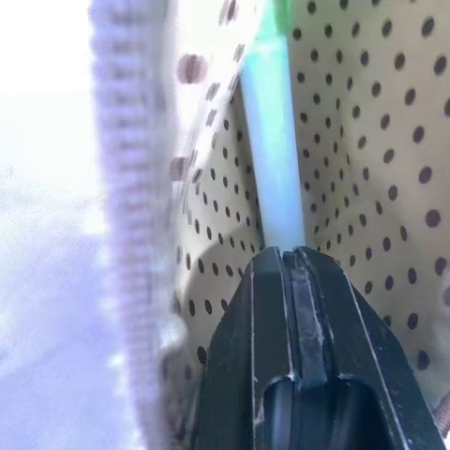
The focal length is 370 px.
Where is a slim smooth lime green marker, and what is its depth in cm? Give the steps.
Position in the image: (274, 141)
Endpoints: (248, 127), (294, 124)
Size in the image = sqrt((294 - 248)^2 + (127 - 124)^2) = 46 px
Real size: about 1.2 cm
Distance from the camera = focal length * real size / size in the image = 370 * 1.2 / 46 = 9.7 cm
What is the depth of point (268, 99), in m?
0.091
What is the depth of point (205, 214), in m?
0.107
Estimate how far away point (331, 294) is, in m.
0.068
